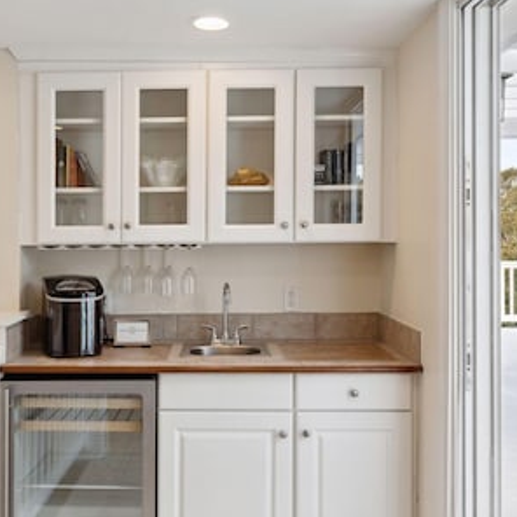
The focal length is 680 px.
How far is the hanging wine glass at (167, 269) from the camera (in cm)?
327.5
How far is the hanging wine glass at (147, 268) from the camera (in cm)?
328.3
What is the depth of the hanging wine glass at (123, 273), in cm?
328.1
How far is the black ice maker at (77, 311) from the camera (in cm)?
280.7
